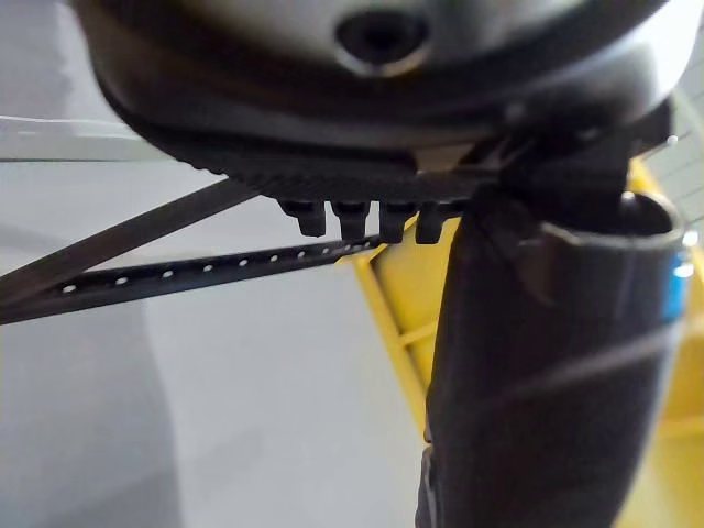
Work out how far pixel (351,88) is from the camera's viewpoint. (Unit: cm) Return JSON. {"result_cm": 4.5}
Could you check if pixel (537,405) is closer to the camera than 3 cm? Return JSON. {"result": false}
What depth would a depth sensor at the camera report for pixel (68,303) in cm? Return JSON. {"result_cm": 43.6}
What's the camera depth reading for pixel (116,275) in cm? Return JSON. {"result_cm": 47.3}
